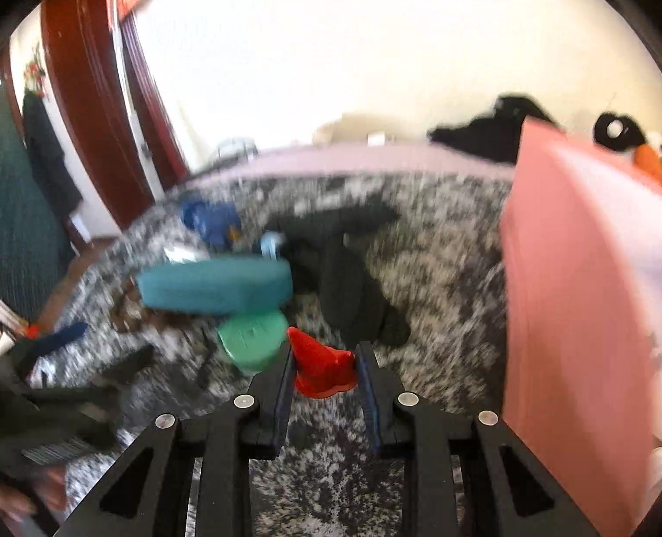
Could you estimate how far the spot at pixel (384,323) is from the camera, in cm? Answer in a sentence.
Measured from the camera, the spot at pixel (384,323) is 18.9 cm away.

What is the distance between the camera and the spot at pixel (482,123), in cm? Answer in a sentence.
Looking through the camera, the spot at pixel (482,123) is about 37.8 cm away.

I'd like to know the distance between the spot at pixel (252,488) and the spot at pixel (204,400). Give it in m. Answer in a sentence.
The vector from the spot at pixel (252,488) to the spot at pixel (204,400) has a length of 0.082 m.

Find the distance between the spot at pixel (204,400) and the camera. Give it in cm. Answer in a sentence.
From the viewpoint of this photo, the spot at pixel (204,400) is 17.8 cm away.

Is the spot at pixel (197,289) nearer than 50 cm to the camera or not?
Yes.

